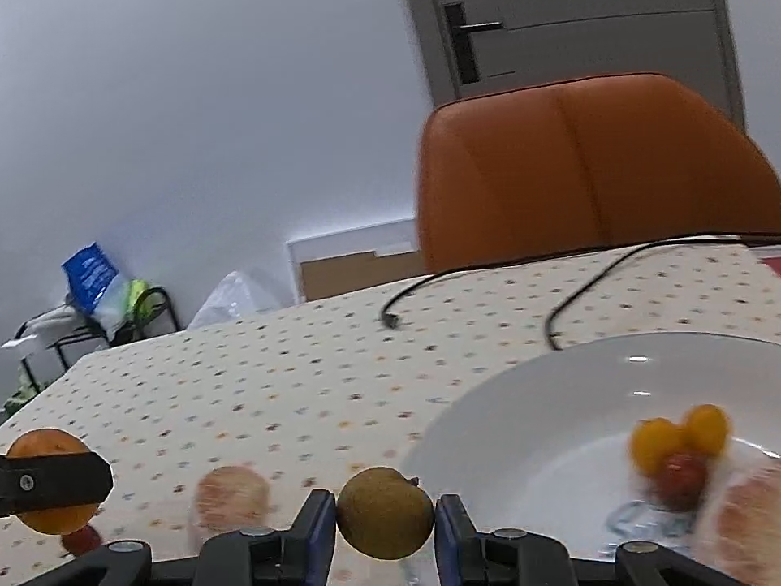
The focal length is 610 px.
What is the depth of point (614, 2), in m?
1.36
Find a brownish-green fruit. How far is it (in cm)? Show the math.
Location: (382, 511)
Edge pixels: (354, 547), (413, 481)
Size in pixels = sqrt((413 - 354)^2 + (547 - 481)^2) = 89 px
Real size ≈ 2.0 cm
Distance = focal length * real size / size in pixels = 610 * 2.0 / 89 = 13.7 cm
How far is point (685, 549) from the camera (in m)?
0.20
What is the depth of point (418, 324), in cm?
47.7
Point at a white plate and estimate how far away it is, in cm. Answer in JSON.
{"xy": [532, 449], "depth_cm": 27.4}
